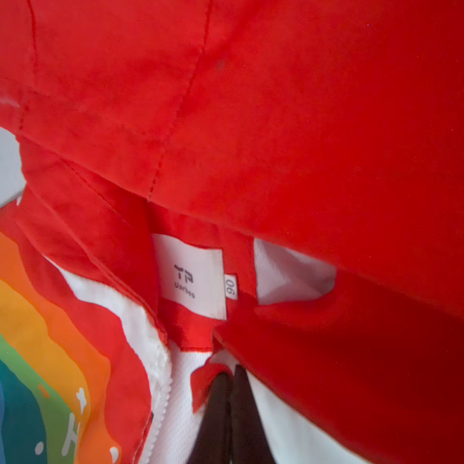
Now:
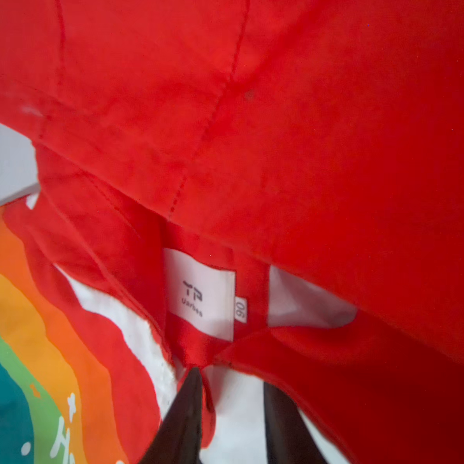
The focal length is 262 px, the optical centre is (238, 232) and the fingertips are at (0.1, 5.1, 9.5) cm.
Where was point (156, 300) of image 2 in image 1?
[148, 285]
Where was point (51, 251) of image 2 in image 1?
[42, 245]
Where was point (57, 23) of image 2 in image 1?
[26, 8]
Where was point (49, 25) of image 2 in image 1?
[19, 11]
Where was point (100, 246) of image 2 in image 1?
[86, 233]
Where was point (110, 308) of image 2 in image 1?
[106, 297]
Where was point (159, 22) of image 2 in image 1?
out of view
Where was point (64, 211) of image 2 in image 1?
[48, 201]
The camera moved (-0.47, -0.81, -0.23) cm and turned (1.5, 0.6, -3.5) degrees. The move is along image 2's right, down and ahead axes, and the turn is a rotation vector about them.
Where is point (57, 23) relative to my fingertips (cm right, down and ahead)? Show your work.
Match in image 1: (26, 8)
Lens distortion: small
Corrected for the turn = (26, 8) rotated by (-1.5, -0.6, 3.5) degrees = (40, 6)
Disparity in x = 40 − 57 = -17 px
Pixels from centre = 40 − 238 = -198 px
Depth = (focal length × move right − pixels from centre × move ahead) / disparity = (262 × (-0.47) − (-198) × (-0.23)) / (-17) = (-123.14 − 45.54) / (-17) = -168.68 / (-17) = 9.9 cm
Right of the camera ≈ -6.9 cm
Down from the camera ≈ -7.4 cm
From the fingertips = (right, down, depth) − fingertips = (-6.9, -7.4, 9.9) − (0.1, 5.1, 9.5) = (-7.0, -12.5, 0.4) cm
Between the fingers? no
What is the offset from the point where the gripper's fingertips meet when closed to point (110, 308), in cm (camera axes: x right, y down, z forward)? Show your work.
Match in image 1: (106, 297)
Lens distortion: small
Corrected for the turn = (106, 297) rotated by (-1.5, -0.6, 3.5) degrees = (98, 296)
Disparity in x = 98 − 110 = -12 px
Pixels from centre = 98 − 238 = -140 px
Depth = (focal length × move right − pixels from centre × move ahead) / disparity = (262 × (-0.47) − (-140) × (-0.23)) / (-12) = (-123.14 − 32.2) / (-12) = -155.34 / (-12) = 12.9 cm
Right of the camera ≈ -6.3 cm
Down from the camera ≈ 3.5 cm
From the fingertips = (right, down, depth) − fingertips = (-6.3, 3.5, 12.9) − (0.1, 5.1, 9.5) = (-6.4, -1.6, 3.4) cm
Between the fingers? no
